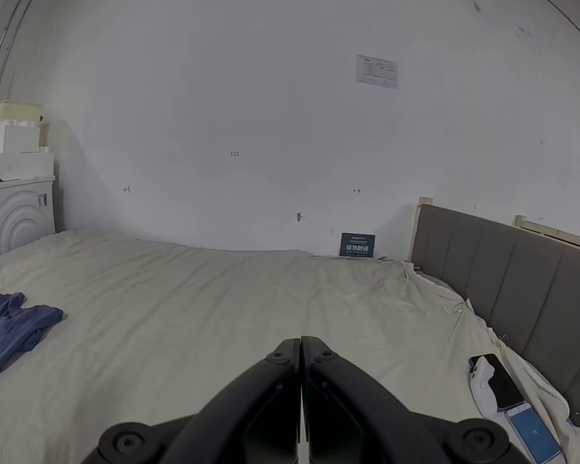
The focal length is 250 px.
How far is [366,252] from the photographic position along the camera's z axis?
122.0 centimetres

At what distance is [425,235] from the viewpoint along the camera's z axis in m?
0.990

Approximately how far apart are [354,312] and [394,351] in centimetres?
18.8

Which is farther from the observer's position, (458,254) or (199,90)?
(199,90)

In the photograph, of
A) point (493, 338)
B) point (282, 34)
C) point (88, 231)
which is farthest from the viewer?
point (88, 231)

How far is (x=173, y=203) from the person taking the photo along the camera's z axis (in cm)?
120.3

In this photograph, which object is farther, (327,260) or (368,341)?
(327,260)

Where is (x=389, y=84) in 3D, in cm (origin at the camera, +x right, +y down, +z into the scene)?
(48.8, -74.4, 103.6)

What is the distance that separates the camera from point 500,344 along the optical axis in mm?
407

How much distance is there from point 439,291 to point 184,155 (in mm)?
1271

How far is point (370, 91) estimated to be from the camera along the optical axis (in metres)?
1.050

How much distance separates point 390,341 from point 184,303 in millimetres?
541

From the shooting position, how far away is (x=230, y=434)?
47 mm

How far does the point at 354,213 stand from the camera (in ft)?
3.885

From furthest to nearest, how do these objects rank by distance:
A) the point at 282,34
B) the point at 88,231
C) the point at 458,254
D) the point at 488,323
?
the point at 88,231
the point at 282,34
the point at 458,254
the point at 488,323

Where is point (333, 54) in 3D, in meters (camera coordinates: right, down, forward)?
(0.203, -0.882, 1.015)

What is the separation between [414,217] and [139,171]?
149.2 cm

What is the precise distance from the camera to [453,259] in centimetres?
74.3

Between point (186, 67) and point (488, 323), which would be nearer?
point (488, 323)

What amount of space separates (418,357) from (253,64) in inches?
52.62

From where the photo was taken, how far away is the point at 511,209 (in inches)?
44.57

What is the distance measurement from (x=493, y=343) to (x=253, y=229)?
3.536 feet

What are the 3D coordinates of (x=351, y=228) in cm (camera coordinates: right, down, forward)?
(30.5, -1.9, 119.9)
